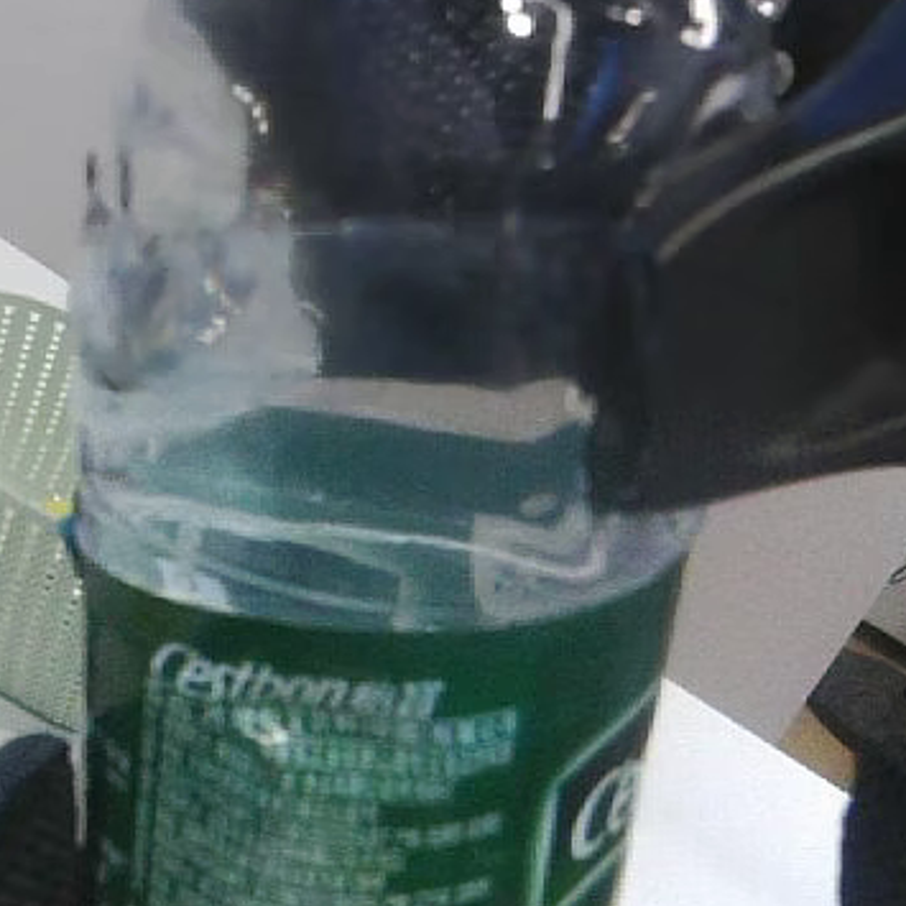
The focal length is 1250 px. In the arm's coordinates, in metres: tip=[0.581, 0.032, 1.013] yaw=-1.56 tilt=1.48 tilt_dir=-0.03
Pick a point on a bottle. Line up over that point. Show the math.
Bottle: pixel (361, 868)
Spot straight below the gripper: (460, 823)
Error right in the image: about -0.013 m
Error up in the image: about -0.021 m
Image right, in the arm's axes = (cos(yaw), sin(yaw)) = (cos(-1.56), sin(-1.56)) = (0.011, -1.000)
Image up, in the arm's axes = (-sin(yaw), cos(yaw)) = (1.000, 0.011)
Move = error right * image right + error up * image up = -0.013 * (0.011, -1.000) + (-0.021) * (1.000, 0.011) = (-0.021, 0.013) m
New position = tip + move = (0.581, 0.032) + (-0.021, 0.013) = (0.560, 0.045) m
Distance to move = sqrt((-0.021)^2 + 0.013^2) = 0.025 m
Lined up before moving (within 0.02 m)? 0.025 >= 0.02, so no
